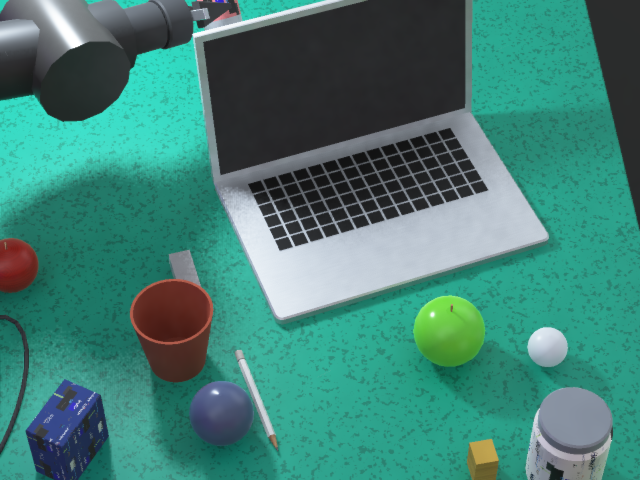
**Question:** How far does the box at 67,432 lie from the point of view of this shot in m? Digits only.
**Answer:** 1.50

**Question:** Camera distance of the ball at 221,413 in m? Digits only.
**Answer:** 1.53

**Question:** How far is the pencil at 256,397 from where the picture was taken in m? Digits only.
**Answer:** 1.61

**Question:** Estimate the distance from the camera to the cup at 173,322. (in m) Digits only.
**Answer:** 1.65

